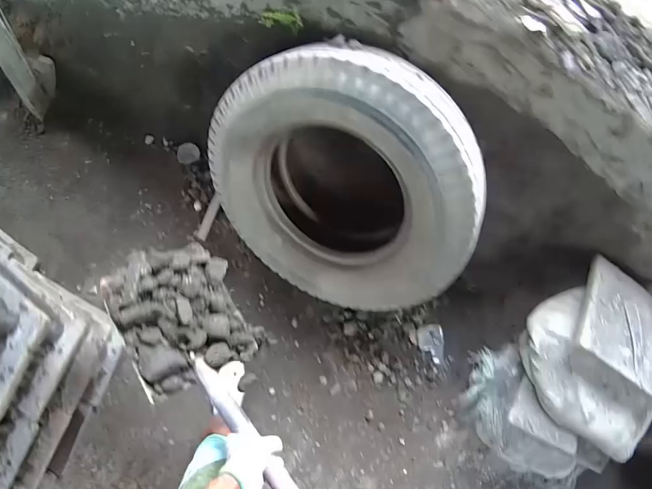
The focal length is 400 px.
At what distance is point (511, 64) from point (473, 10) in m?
0.155

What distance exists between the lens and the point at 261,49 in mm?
999

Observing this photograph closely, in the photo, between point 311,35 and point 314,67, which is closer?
point 314,67

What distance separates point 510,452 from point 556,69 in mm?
1175

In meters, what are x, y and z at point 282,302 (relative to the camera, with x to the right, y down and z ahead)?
(-0.140, 0.190, 1.273)

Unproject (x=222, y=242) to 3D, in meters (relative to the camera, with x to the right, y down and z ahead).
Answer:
(-0.348, -0.008, 1.303)

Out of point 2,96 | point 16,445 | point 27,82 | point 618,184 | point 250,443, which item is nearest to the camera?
point 250,443

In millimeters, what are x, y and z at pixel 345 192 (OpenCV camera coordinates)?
(65, -169, 1292)

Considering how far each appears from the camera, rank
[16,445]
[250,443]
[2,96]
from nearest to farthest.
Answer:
[250,443] < [16,445] < [2,96]

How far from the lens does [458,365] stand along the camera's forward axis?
3.996ft

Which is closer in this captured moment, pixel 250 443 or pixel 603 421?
pixel 250 443

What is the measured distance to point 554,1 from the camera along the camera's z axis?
2.248 ft

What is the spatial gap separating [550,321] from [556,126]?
1.724 feet

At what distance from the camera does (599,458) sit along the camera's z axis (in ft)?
3.067

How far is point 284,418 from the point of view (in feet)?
3.831

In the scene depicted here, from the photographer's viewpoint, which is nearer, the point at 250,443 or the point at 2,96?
the point at 250,443

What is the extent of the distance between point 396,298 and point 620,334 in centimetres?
68.7

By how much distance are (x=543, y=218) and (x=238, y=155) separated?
2.825 feet

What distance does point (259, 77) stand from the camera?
0.847 m

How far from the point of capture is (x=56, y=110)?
1.325 m

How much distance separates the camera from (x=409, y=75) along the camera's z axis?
780 millimetres

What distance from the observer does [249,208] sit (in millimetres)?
1124

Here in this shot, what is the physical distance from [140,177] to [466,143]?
1146 mm
